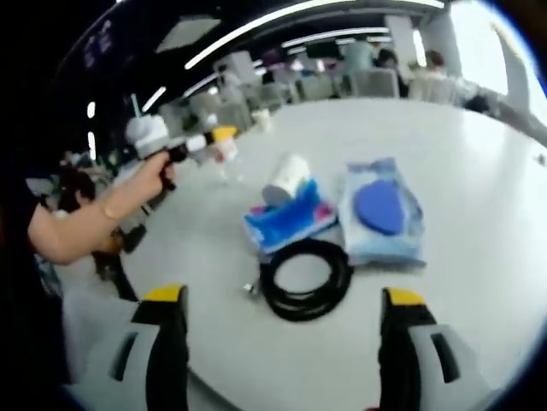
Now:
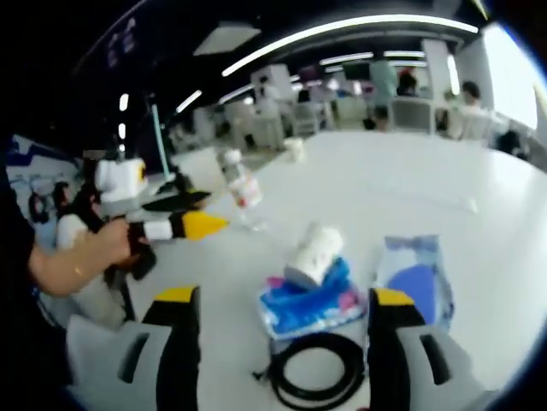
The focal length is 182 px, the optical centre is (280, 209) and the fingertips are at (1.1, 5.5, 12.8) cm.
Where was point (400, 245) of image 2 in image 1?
[361, 169]
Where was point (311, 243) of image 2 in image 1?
[283, 167]
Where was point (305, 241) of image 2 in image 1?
[278, 165]
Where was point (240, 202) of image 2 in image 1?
[219, 157]
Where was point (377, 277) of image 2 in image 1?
[344, 193]
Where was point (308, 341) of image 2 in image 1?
[293, 249]
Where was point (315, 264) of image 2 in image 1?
[288, 181]
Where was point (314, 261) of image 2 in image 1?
[286, 179]
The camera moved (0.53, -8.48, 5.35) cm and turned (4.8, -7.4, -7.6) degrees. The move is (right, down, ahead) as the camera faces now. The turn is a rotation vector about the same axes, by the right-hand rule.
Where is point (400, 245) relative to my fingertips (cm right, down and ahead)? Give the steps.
Same point in image 1: (361, 169)
Lens distortion: too large to triangulate
Depth by eye ≈ 24.0 cm
Right of the camera ≈ 19.0 cm
Down from the camera ≈ 5.7 cm
From the fingertips = (right, down, depth) − fingertips = (19.0, 5.7, 24.0) − (1.1, 5.5, 12.8) = (17.9, 0.2, 11.2) cm
If I closed now, would that point be between the fingertips? no
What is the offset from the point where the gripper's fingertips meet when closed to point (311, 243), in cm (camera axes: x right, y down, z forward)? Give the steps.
Same point in image 1: (283, 167)
Lens distortion: small
Corrected for the turn = (283, 167) rotated by (-4.8, 7.4, 7.6) degrees = (311, 185)
Parallax in y = 185 − 243 = -58 px
Pixels from centre = 185 − 209 = -24 px
Depth = (focal length × move down − pixels from centre × move ahead) / parallax = (182 × (-8.48) − (-24) × 5.35) / (-58) = (-1543.36 − (-128.4)) / (-58) = -1414.96 / (-58) = 24.4 cm
Right of the camera ≈ 4.2 cm
Down from the camera ≈ 4.7 cm
From the fingertips = (right, down, depth) − fingertips = (4.2, 4.7, 24.4) − (1.1, 5.5, 12.8) = (3.1, -0.8, 11.6) cm
If I closed now, would that point be between the fingertips? no
